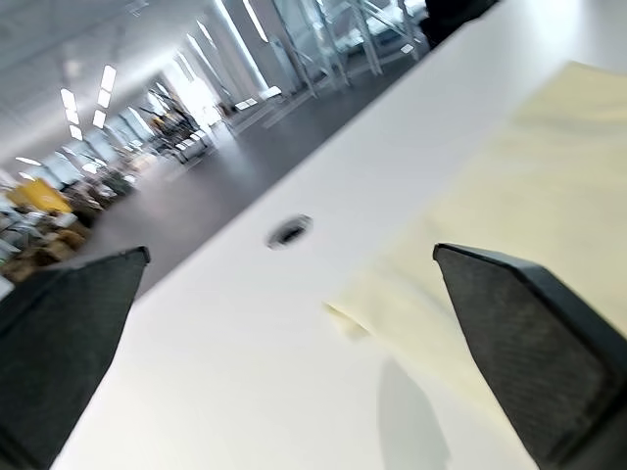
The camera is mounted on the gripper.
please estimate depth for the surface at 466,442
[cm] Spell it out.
Thirteen centimetres
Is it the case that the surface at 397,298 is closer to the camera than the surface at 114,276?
No
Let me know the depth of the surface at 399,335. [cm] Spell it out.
Eighteen centimetres
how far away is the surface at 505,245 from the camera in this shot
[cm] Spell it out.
Twenty centimetres
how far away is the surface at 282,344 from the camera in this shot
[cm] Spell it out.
Twenty-three centimetres
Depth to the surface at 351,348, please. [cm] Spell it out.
Twenty centimetres
